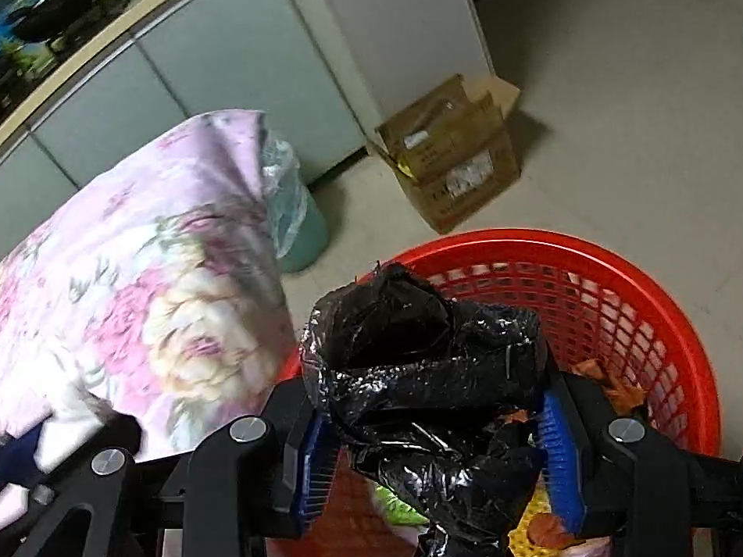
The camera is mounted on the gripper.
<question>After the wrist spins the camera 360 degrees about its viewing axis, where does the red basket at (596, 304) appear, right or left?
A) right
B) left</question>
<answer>A) right</answer>
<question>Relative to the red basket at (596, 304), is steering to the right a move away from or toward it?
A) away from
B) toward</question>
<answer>B) toward</answer>
